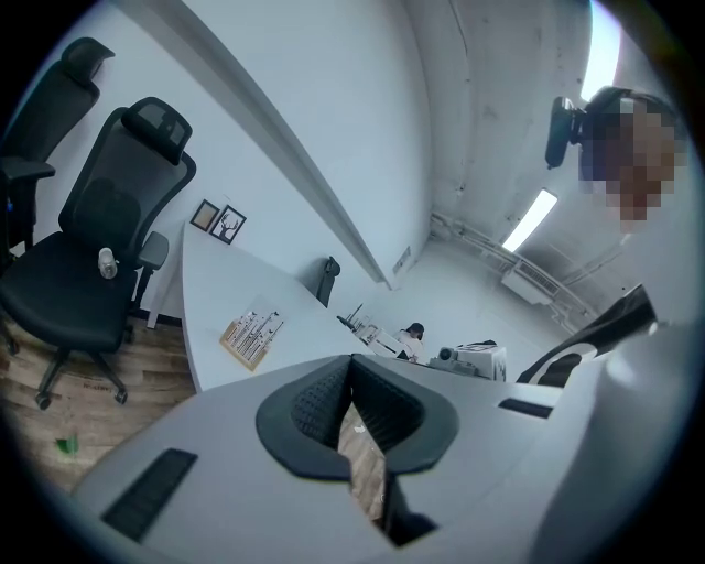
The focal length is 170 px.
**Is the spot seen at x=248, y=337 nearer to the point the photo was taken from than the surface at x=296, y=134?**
Yep

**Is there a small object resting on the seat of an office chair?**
Yes, a small whitish object is sitting on a black chair's seat.

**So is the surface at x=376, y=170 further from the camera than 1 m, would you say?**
Yep

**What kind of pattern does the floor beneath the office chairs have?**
It has a wood-grain plank pattern.

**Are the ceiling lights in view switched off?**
No, the long ceiling lights are glowing white.

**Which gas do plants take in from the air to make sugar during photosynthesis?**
Plants take in carbon dioxide.

